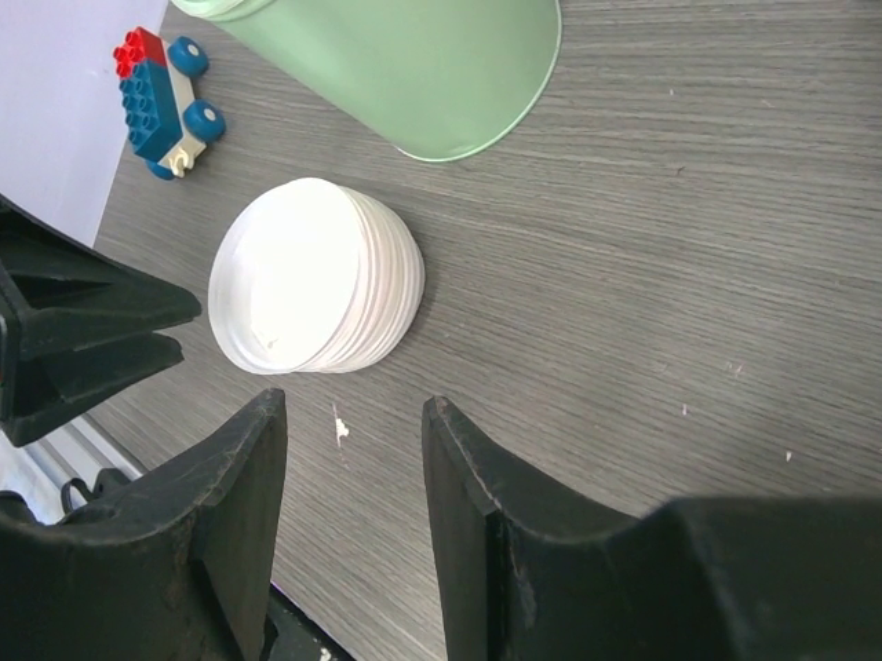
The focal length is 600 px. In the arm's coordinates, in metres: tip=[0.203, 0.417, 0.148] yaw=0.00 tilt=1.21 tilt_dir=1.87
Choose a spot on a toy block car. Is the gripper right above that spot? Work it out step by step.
Toy block car: pixel (163, 101)
Going straight down, the gripper lands at: (552, 437)
Gap right in the image ≈ -0.228 m
Gap up in the image ≈ 0.231 m
Image right, in the arm's axes = (cos(yaw), sin(yaw)) = (cos(0.00), sin(0.00)) = (1.000, 0.000)
Image up, in the arm's axes = (-sin(yaw), cos(yaw)) = (0.000, 1.000)
Move = gap right × image right + gap up × image up = -0.228 × (1.000, 0.000) + 0.231 × (0.000, 1.000) = (-0.228, 0.231) m
Target = tip + move = (0.203, 0.417) + (-0.228, 0.231) = (-0.025, 0.648) m
Distance to move = √((-0.228)² + 0.231²) = 0.325 m
Lined up (within 0.02 m)? 0.325 ≥ 0.02, so no
